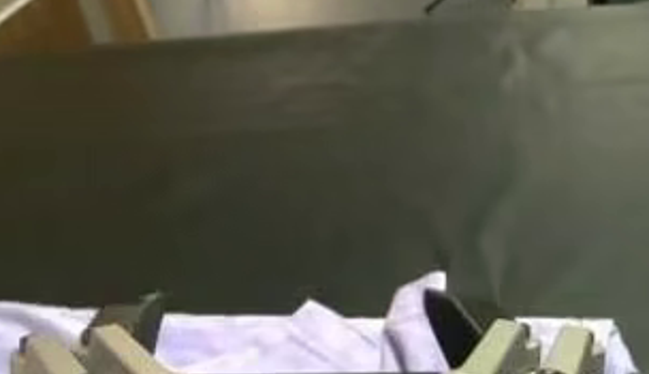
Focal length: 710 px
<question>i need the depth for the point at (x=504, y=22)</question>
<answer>Approx. 61 centimetres</answer>
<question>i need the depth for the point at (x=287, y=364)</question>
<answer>Approx. 34 centimetres</answer>
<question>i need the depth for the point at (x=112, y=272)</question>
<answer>Approx. 44 centimetres</answer>
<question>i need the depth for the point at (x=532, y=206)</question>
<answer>Approx. 42 centimetres</answer>
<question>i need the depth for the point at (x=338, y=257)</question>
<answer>Approx. 42 centimetres</answer>
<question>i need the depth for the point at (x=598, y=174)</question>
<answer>Approx. 43 centimetres</answer>
